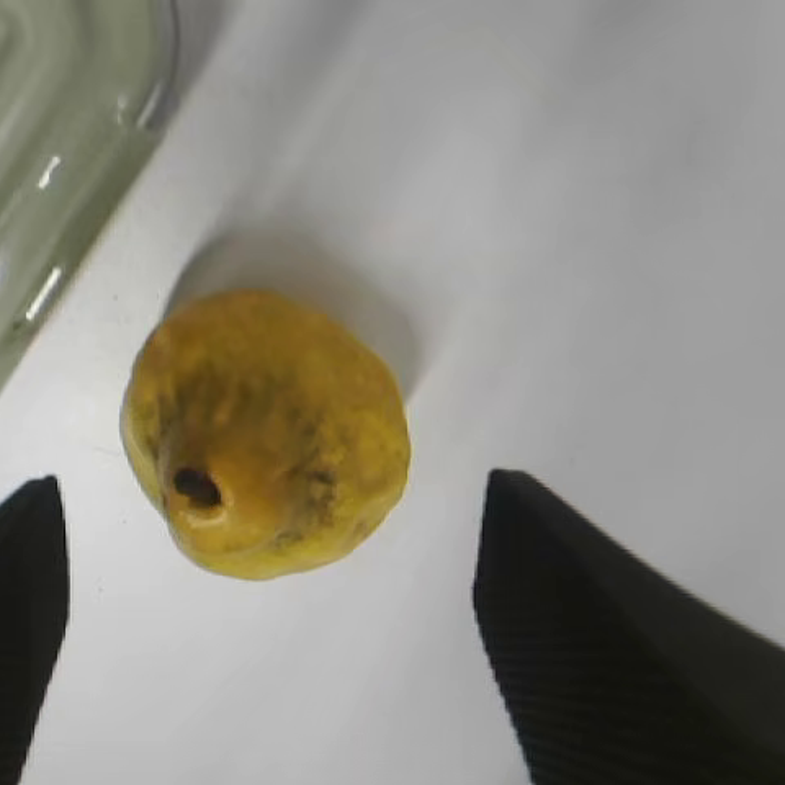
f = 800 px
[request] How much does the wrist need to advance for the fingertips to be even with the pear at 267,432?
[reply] 2.1 inches
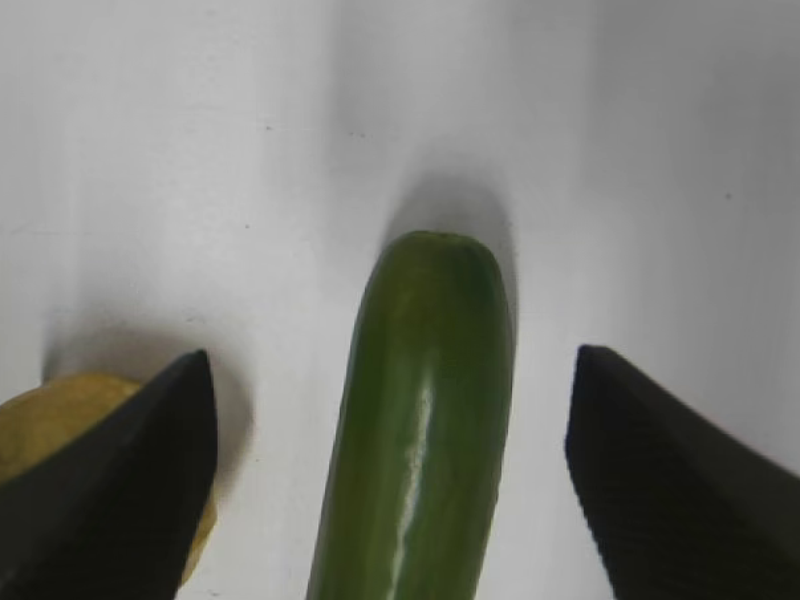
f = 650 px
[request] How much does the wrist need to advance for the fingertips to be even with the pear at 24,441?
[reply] 1.5 inches
